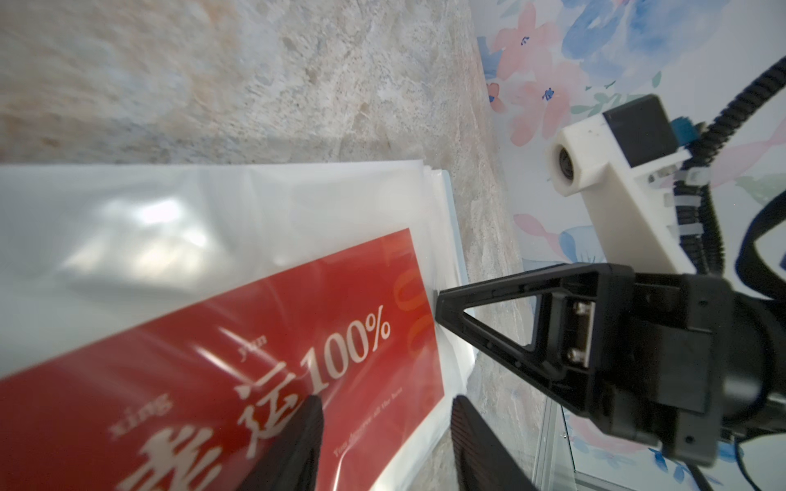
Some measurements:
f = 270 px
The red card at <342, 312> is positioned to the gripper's left.
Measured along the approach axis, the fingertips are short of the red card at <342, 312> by 1 in.
